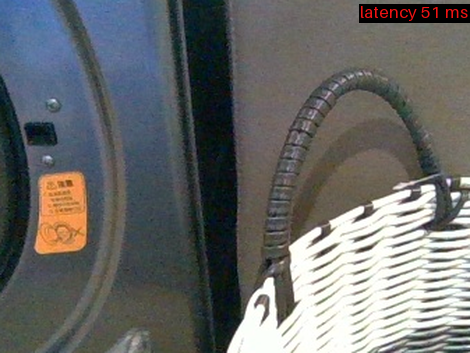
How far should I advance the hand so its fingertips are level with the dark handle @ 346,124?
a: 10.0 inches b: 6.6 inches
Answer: a
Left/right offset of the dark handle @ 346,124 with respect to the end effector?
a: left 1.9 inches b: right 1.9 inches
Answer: b
